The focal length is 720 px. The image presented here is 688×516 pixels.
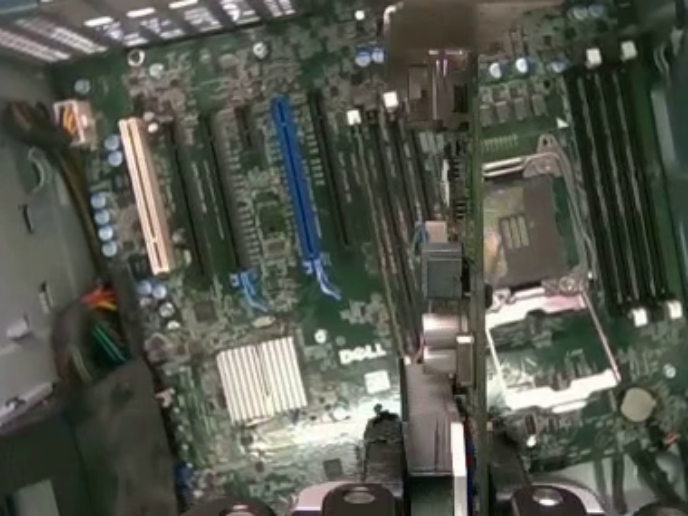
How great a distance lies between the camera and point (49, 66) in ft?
1.31

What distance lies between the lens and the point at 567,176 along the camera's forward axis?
0.39m

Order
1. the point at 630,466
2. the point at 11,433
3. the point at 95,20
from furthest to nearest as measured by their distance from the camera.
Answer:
the point at 630,466 → the point at 95,20 → the point at 11,433

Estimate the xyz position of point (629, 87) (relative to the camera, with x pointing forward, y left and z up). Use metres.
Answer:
(0.387, -0.162, 0.096)

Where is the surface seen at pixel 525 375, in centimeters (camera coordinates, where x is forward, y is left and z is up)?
(41.0, -10.6, -6.8)

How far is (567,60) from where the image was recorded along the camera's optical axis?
0.39 meters

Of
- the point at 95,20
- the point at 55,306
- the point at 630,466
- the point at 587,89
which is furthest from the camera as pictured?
the point at 630,466

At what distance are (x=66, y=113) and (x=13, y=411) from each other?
158 millimetres

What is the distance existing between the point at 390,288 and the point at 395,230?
3.3 centimetres

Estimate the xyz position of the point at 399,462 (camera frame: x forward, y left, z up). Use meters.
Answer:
(0.128, -0.010, -0.036)

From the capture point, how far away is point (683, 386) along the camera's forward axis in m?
0.41

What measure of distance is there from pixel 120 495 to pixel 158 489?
4.9 cm

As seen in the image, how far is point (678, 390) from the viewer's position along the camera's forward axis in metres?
0.41

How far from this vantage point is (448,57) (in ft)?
0.43

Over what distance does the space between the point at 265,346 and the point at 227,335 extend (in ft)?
0.08

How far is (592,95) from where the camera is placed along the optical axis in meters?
0.39

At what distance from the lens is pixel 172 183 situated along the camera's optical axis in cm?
40.8

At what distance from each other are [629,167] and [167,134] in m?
0.26

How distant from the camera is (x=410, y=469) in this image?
0.13 metres

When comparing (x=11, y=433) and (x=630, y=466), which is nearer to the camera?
(x=11, y=433)

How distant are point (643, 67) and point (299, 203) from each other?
0.686 feet

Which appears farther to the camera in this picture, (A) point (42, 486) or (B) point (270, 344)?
(B) point (270, 344)

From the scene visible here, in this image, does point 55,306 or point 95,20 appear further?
point 55,306
